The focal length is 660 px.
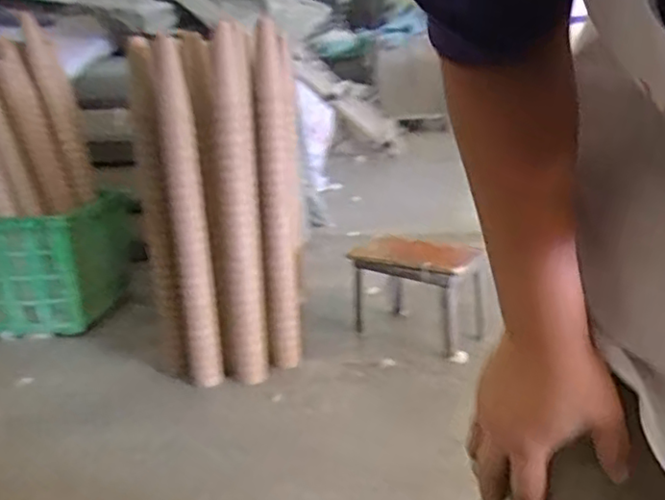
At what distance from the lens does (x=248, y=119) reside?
1.457m

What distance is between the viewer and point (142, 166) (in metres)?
1.482

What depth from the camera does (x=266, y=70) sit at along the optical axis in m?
1.524

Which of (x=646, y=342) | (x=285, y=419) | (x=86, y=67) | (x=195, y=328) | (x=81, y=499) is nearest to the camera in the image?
(x=646, y=342)

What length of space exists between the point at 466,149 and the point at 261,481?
92.6 cm

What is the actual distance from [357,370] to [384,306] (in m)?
0.359

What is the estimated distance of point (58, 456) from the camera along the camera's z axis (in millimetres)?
1425

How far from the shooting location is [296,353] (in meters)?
1.656

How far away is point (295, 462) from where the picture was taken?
125.9 cm

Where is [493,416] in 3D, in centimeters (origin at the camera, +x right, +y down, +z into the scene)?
(10.8, 11.2, 44.5)

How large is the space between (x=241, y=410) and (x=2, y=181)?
0.895 meters

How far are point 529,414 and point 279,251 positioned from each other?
1161 millimetres

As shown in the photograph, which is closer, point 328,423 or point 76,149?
point 328,423

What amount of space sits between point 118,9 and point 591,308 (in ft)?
7.448

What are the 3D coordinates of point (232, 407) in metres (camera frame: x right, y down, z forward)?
(-0.228, 0.356, 1.503)

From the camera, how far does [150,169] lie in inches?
58.94

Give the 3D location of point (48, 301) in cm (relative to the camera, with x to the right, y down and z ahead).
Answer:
(-79.9, 14.5, 186.6)

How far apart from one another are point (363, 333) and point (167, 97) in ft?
2.696

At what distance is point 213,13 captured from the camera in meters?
2.360

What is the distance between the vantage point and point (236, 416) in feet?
4.791

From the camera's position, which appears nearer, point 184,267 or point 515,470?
point 515,470

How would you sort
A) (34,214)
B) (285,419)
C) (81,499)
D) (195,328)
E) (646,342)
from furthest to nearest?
(34,214), (195,328), (285,419), (81,499), (646,342)

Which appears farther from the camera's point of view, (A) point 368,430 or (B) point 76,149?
(B) point 76,149
